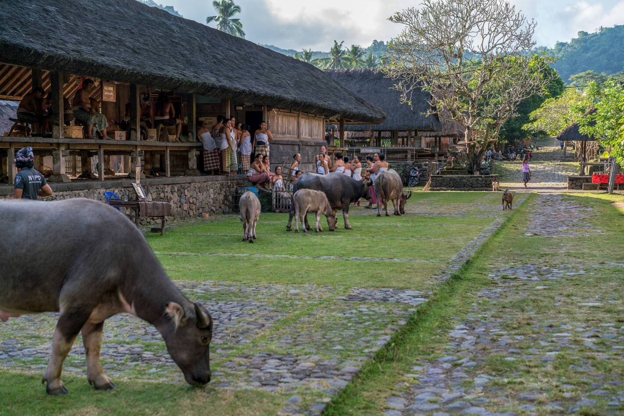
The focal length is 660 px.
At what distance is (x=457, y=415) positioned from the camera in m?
3.94

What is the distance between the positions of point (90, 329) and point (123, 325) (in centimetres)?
174

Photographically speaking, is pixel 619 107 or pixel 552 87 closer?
pixel 619 107

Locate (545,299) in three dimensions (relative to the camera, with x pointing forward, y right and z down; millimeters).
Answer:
(7051, 2497, 979)

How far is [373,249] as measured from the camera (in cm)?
1079

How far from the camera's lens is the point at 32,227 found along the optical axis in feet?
13.5

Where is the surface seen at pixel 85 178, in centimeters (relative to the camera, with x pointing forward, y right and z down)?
(1475, -507, -67)

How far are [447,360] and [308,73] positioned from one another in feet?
72.3

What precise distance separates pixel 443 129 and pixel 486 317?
34.3m

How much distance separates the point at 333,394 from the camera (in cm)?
418

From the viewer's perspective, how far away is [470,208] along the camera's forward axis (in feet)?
63.9

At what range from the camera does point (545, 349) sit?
17.2 feet

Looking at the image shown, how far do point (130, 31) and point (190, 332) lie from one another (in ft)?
42.3

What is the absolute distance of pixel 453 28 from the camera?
92.6 ft

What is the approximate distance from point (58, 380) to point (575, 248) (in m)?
9.06

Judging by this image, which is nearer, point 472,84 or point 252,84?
point 252,84

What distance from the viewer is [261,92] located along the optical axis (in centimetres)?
1755

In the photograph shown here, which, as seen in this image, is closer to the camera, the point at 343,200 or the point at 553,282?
the point at 553,282

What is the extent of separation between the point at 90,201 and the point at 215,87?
11656 mm

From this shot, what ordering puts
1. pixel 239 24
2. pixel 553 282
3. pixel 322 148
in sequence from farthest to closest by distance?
1. pixel 239 24
2. pixel 322 148
3. pixel 553 282

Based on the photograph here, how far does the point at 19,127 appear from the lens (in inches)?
579

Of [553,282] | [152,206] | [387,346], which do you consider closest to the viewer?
[387,346]

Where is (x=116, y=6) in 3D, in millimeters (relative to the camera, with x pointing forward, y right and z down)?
(17250, -5101, -5261)
